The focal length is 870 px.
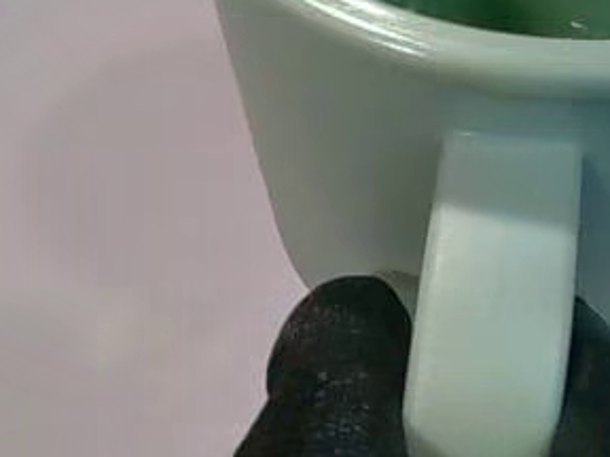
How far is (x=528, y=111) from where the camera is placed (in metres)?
0.068

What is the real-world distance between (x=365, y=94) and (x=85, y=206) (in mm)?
168

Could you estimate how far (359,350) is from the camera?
0.072m

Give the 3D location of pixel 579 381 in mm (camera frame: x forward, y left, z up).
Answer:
(67, -22, -12)

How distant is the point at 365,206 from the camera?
0.097m

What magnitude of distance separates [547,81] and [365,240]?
4.4cm

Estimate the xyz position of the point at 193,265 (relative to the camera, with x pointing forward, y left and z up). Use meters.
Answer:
(0.213, 0.027, -0.009)

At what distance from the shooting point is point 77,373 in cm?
20.4

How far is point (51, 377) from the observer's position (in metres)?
0.205

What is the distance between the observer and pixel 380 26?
0.068m

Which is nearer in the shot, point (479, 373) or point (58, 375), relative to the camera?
point (479, 373)

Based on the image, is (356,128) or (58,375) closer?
(356,128)

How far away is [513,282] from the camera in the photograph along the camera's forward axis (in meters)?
0.067

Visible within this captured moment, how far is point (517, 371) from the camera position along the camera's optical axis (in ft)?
0.215

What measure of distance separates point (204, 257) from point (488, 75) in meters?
0.154

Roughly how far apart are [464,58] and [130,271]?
0.162 m

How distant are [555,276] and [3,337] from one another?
0.175 m

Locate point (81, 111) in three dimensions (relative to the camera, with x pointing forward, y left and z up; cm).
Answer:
(25.2, 6.3, 3.3)

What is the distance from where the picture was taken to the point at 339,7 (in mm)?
70
